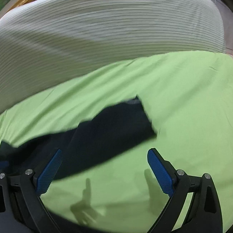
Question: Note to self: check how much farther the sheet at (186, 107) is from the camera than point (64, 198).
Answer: 56 millimetres.

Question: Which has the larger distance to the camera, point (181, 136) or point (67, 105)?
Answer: Point (67, 105).

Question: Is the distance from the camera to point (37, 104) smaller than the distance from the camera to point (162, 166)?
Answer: Nope.

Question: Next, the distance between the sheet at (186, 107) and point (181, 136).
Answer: 61 millimetres.

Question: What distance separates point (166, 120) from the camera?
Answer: 184 millimetres.

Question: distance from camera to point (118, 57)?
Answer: 286 millimetres.

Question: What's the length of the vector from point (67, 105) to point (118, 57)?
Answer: 194 millimetres.

